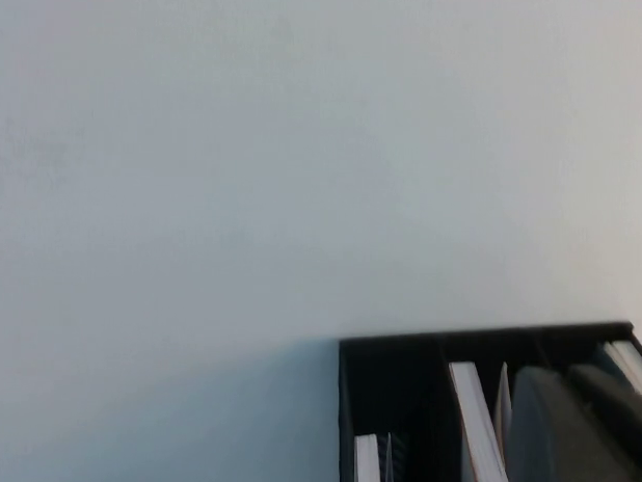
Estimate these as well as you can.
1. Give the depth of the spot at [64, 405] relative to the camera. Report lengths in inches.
23.7 in
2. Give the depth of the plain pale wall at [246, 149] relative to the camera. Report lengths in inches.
17.5 in
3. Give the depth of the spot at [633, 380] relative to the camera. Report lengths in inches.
20.6 in
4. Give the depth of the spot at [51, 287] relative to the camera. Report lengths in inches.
20.2 in
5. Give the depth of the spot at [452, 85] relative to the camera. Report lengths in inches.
16.7 in
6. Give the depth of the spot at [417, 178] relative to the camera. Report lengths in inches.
18.4 in
